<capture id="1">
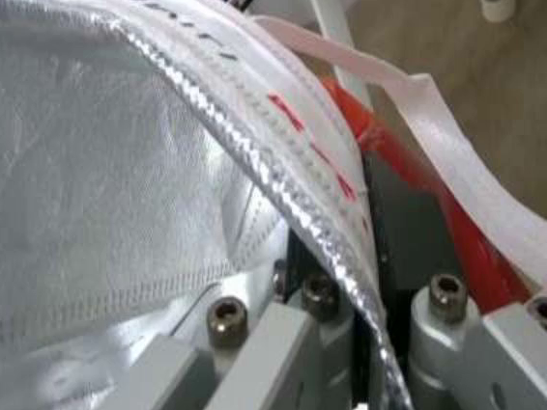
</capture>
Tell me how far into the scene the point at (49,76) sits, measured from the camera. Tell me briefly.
About 6.9 inches.
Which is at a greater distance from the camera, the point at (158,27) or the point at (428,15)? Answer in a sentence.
The point at (428,15) sits farther back.
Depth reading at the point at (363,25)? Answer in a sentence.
It's 53.3 inches away.
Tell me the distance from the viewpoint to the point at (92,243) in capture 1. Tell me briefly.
7.9 inches, roughly.
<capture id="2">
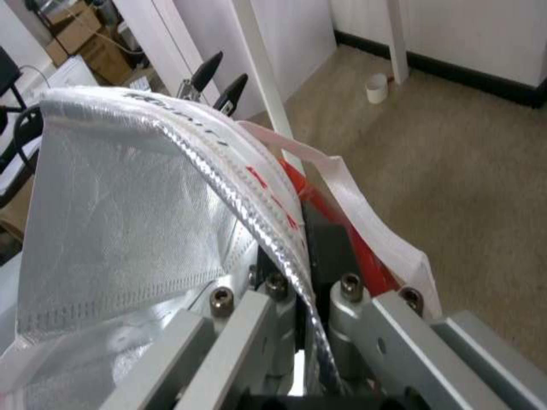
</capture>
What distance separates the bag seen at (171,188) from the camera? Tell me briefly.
Around 7.3 inches.
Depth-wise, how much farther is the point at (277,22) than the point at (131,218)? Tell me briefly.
Around 41.4 inches deeper.
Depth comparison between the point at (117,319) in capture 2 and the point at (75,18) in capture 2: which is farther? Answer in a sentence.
The point at (75,18) in capture 2 is deeper.
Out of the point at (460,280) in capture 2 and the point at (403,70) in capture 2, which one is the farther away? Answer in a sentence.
I'd go with the point at (403,70) in capture 2.
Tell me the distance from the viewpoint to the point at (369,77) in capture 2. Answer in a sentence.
It's about 47.7 inches away.
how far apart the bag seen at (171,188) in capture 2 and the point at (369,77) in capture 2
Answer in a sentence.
It comes to 47.5 inches.
